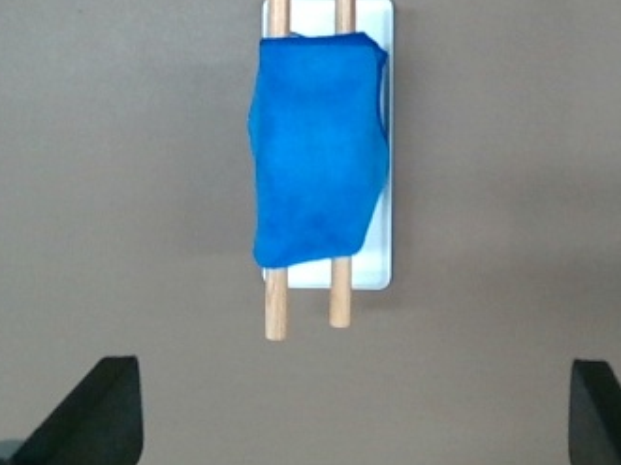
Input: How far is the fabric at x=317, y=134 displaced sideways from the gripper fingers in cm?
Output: Something like 4.5 cm to the left.
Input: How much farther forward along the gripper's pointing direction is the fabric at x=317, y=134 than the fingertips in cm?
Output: 31.8 cm along the approach axis.
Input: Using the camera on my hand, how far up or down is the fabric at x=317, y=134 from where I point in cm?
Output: Estimate: 3.1 cm up.
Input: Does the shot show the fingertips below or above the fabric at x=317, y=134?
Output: In the shot, the fingertips are below the fabric at x=317, y=134.
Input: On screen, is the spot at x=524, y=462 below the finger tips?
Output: Yes.
